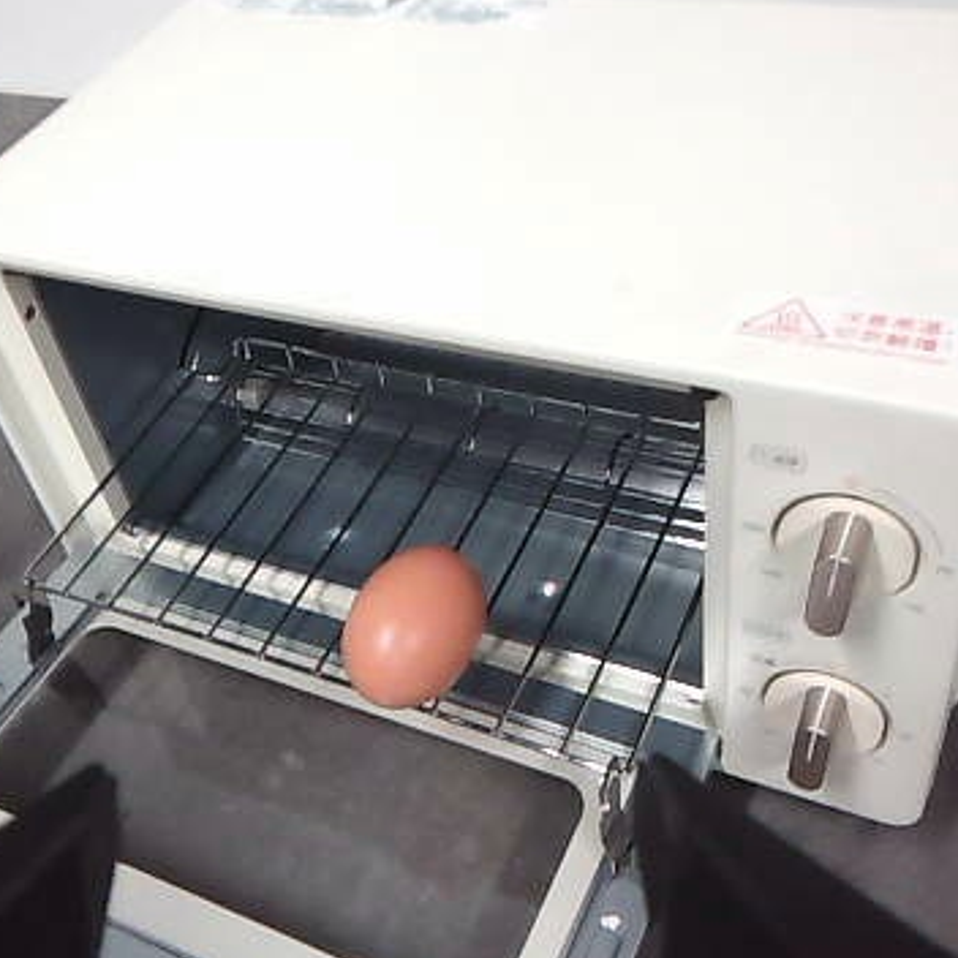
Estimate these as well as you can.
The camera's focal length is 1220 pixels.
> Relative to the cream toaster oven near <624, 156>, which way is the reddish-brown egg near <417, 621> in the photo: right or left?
Left.
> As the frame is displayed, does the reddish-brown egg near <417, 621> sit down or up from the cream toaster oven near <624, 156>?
Down.
